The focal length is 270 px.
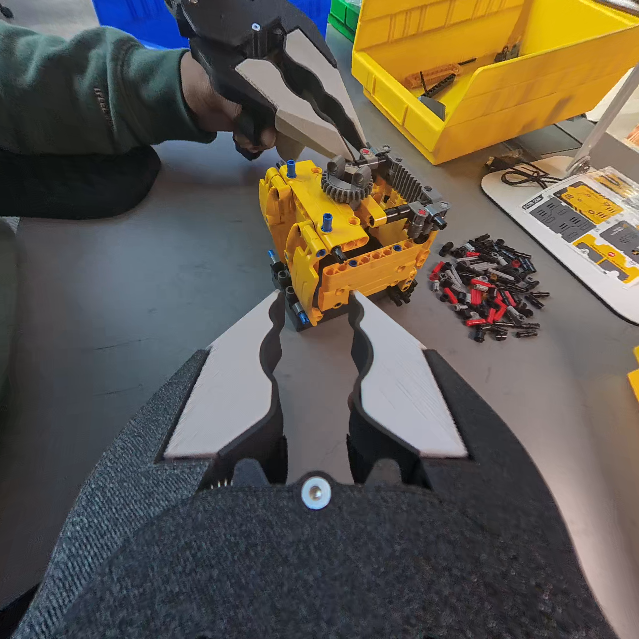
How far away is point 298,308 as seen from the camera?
19.3cm

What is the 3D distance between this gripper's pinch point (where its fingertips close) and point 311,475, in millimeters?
104

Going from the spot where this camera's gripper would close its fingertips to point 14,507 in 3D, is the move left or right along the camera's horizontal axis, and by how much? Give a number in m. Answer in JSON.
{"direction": "left", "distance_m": 0.175}

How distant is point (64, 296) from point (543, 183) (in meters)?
0.503

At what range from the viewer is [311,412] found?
18.8 centimetres

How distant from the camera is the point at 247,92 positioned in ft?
0.611

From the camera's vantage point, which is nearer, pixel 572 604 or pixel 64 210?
pixel 572 604

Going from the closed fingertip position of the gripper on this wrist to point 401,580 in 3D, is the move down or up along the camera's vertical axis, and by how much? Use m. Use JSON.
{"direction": "down", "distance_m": 0.055}

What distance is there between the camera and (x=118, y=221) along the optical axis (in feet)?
0.879

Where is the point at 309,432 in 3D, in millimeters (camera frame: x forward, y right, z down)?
(181, -7, 77)

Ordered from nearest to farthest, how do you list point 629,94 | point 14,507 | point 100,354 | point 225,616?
point 225,616
point 14,507
point 100,354
point 629,94

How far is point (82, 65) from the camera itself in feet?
0.743

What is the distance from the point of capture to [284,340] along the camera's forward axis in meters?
0.214

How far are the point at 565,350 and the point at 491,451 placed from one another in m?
0.225

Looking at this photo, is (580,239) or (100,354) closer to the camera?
(100,354)

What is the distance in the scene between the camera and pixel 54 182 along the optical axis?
0.860ft

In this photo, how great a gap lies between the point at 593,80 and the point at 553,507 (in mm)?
505

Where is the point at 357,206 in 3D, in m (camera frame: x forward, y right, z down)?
(0.153, 0.022, -0.064)

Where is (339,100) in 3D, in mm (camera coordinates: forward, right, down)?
(200, 15, -164)

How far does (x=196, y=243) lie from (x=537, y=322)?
319 millimetres

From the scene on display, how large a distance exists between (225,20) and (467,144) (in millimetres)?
282

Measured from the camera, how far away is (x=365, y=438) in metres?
0.073

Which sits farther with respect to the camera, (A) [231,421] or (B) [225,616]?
(A) [231,421]

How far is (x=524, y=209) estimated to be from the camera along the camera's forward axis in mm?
298

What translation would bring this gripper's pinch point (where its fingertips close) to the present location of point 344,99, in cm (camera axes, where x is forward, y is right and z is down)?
(4.9, 1.9, -15.1)

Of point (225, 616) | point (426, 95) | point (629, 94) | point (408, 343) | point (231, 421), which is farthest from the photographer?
point (426, 95)

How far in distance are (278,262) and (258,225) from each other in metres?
0.094
